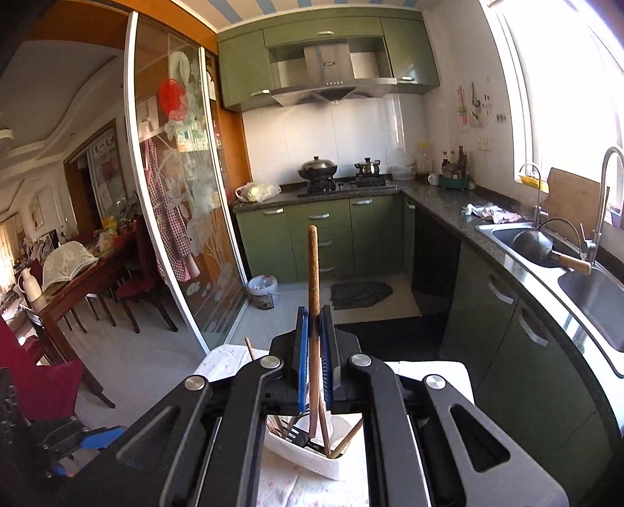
How far is pixel 169,362 from me, looking through this camera, in metres? Tell me briefly.
Answer: The camera is 1.37 meters from pixel 169,362.
How far is pixel 357,233 from me, looking through this camera, in metres? Tell me briefly.
Answer: The camera is 1.78 meters from pixel 357,233.
How far is pixel 292,394 from me, looking through this camera, in metres? Tell me briefly.
Answer: The camera is 0.07 meters from pixel 292,394.
How far is pixel 269,195 from me, looking through this camera, in metres? Tell me briefly.
Answer: The camera is 1.82 meters from pixel 269,195.
How far is pixel 250,253 from me, looking through this camera, in metres? Tell me briefly.
Answer: The camera is 1.92 meters from pixel 250,253.
How far is pixel 199,140 from me, looking through this camera, in metres? Tell me briefly.
Answer: The camera is 1.32 meters from pixel 199,140.
